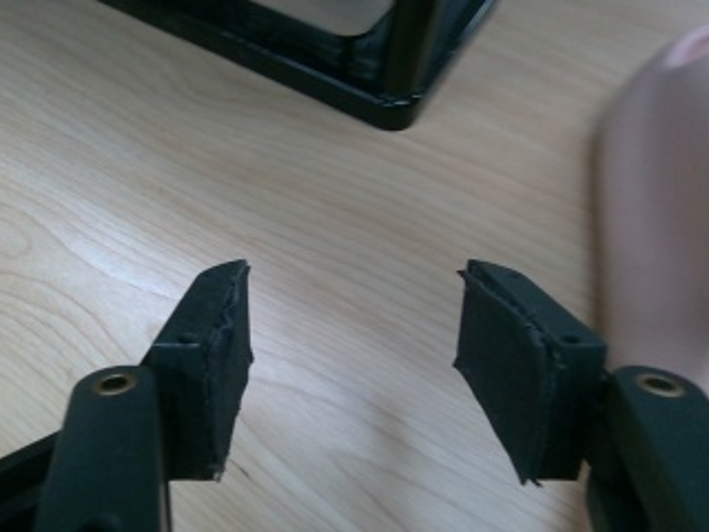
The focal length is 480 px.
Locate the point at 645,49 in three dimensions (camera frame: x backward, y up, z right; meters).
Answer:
(-0.247, 0.106, 0.142)

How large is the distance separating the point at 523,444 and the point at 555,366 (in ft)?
0.051

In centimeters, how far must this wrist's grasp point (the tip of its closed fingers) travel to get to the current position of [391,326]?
4.6

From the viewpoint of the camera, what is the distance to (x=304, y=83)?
200mm

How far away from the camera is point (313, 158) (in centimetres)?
18.7

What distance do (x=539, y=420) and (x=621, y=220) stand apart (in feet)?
0.398

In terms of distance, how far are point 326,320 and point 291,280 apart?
1.8cm

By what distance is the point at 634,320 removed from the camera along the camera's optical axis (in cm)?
15.0

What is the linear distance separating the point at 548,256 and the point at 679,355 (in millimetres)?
52

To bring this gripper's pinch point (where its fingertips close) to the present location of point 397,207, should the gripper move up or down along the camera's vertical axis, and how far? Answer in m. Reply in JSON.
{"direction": "up", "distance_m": 0.028}

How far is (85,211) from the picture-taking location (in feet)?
0.535

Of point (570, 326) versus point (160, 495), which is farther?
point (570, 326)

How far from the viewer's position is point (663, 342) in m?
0.142

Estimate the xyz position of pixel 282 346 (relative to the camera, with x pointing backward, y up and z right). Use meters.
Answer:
(-0.147, -0.025, -0.022)

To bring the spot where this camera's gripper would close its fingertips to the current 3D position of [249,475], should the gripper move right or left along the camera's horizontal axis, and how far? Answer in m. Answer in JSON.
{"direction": "left", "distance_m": 0.028}

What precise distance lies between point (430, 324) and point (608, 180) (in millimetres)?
90

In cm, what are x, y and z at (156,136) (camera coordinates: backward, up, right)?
(-18.4, 5.1, -7.8)

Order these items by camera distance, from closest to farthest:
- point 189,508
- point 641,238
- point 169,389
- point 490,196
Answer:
point 169,389 → point 189,508 → point 641,238 → point 490,196

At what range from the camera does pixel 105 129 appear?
0.183 metres

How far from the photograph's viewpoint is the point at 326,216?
0.571 feet

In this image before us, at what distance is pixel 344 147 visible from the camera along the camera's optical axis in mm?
192

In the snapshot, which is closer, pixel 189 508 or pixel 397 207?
pixel 189 508

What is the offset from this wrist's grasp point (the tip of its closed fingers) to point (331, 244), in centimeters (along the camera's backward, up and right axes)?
(-5.5, 1.4, -0.8)

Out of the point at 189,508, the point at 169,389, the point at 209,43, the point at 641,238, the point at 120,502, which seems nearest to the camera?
the point at 120,502

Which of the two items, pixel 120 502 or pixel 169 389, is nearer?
pixel 120 502

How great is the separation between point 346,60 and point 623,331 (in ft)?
0.469

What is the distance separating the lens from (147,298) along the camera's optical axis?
0.491 feet
